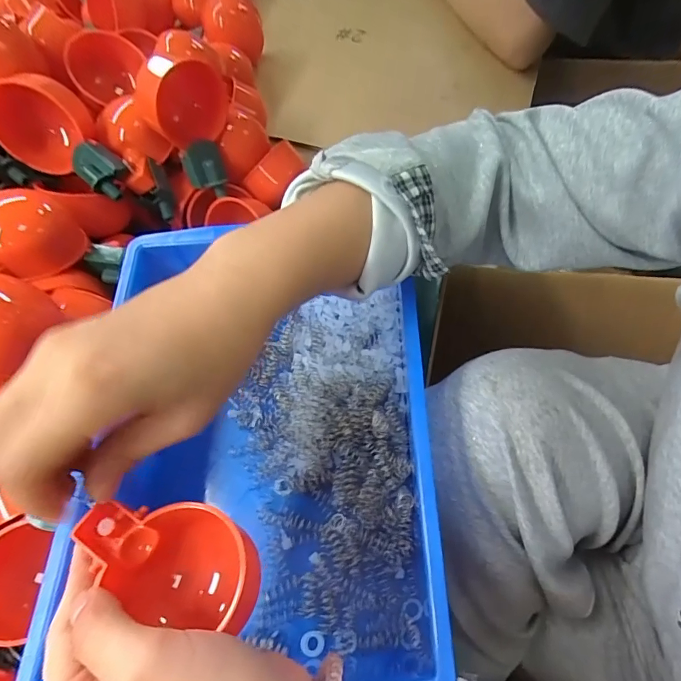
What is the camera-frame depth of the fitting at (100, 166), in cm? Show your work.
Edges: (72, 155), (123, 192)
True size across the view ≈ 4.9 cm
Size in pixels = sqrt((123 - 72)^2 + (192 - 155)^2) = 63 px
Focal length ≈ 440 px
Distance from the camera = focal length * true size / size in pixels = 440 * 4.9 / 63 = 34.2 cm
